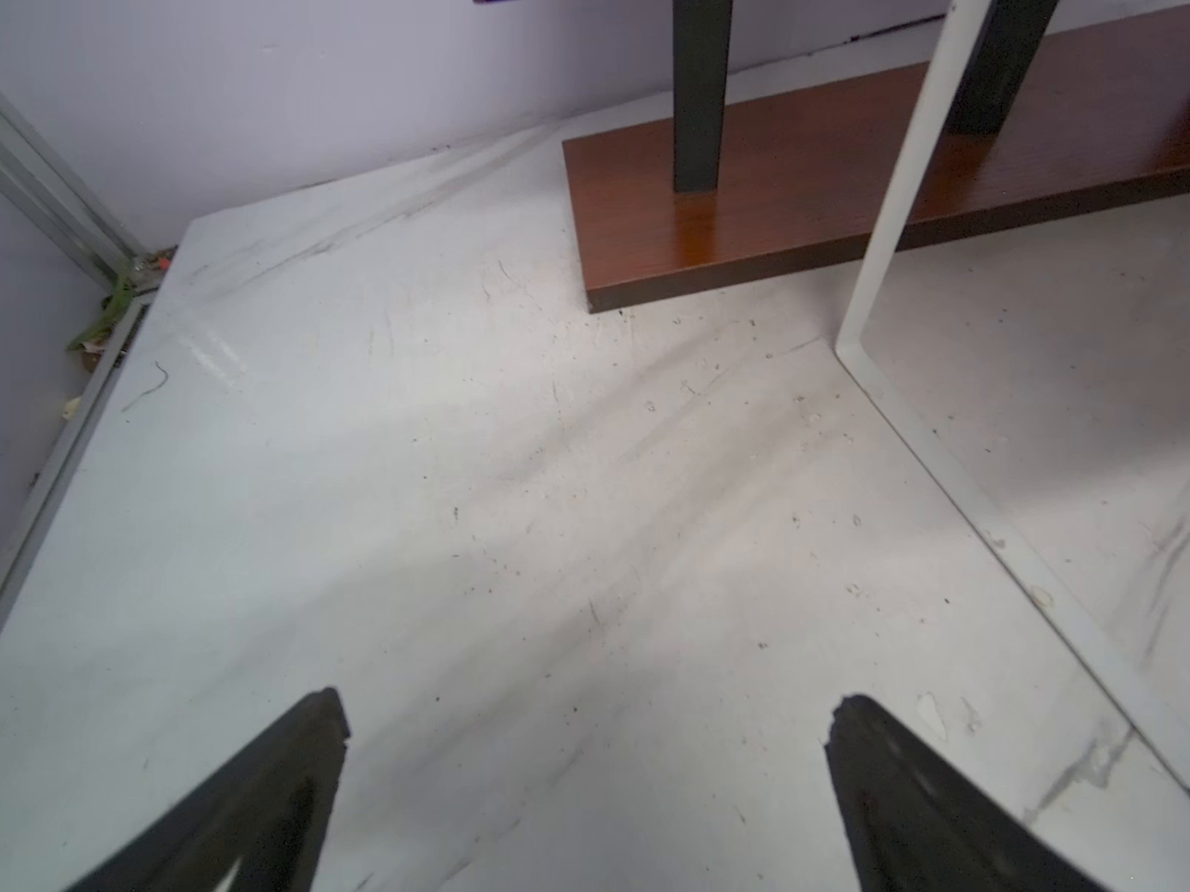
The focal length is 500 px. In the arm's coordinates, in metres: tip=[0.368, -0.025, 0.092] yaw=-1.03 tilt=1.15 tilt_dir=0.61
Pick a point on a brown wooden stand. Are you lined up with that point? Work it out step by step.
Brown wooden stand: at (782, 195)
Where the gripper would land if it went straight down: (633, 779)
Gap right in the picture ≈ 0.099 m
Gap up in the picture ≈ 0.250 m
Picture right, in the arm's axes = (cos(yaw), sin(yaw)) = (cos(-1.03), sin(-1.03)) = (0.515, -0.857)
Picture up, in the arm's axes = (-sin(yaw), cos(yaw)) = (0.857, 0.515)
Move = gap right * picture right + gap up * picture up = 0.099 * (0.515, -0.857) + 0.250 * (0.857, 0.515) = (0.265, 0.044) m
Goal = tip + move = (0.368, -0.025) + (0.265, 0.044) = (0.633, 0.019) m
Distance to move = sqrt(0.265^2 + 0.044^2) = 0.269 m
Lined up (within 0.02 m)? 0.269 >= 0.02, so no
